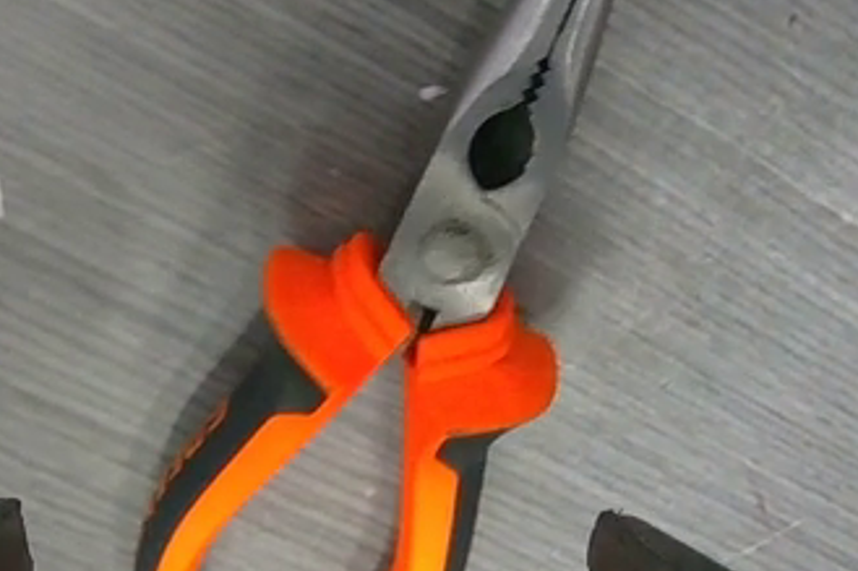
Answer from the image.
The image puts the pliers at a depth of 14.6 cm.
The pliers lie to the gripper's right.
